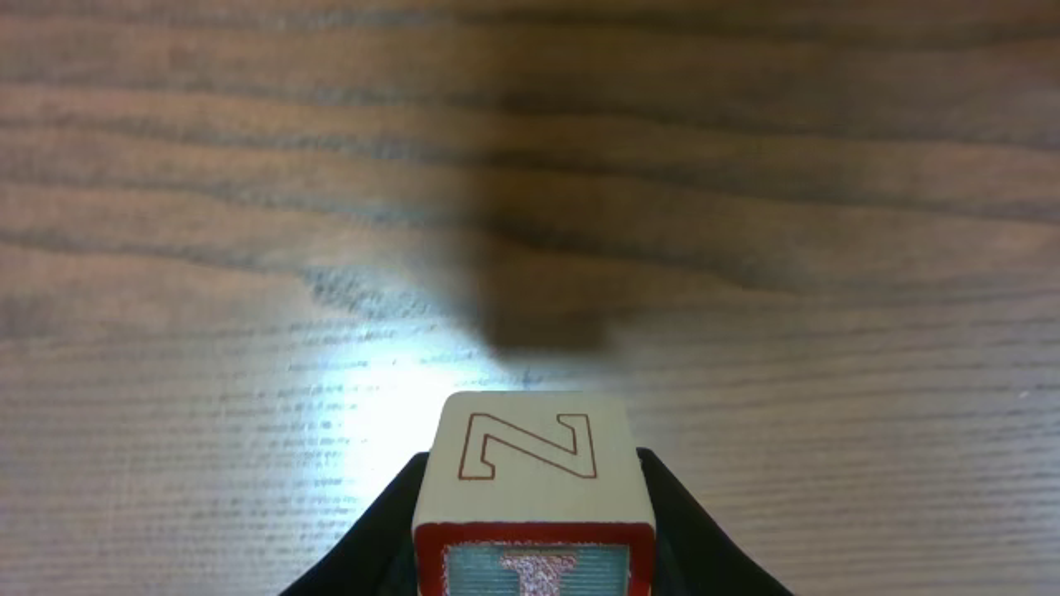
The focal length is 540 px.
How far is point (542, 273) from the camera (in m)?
0.121
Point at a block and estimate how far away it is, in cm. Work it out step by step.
Position in the image: (535, 519)
Opposite edges: (419, 494), (646, 494)
Apparent span = 646 − 419 = 227 px
Physical span ≈ 3.0 cm
Depth = focal length × physical span / apparent span = 540 × 3.0 / 227 = 7.1 cm
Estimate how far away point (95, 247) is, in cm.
11.9
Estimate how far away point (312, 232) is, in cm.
11.9
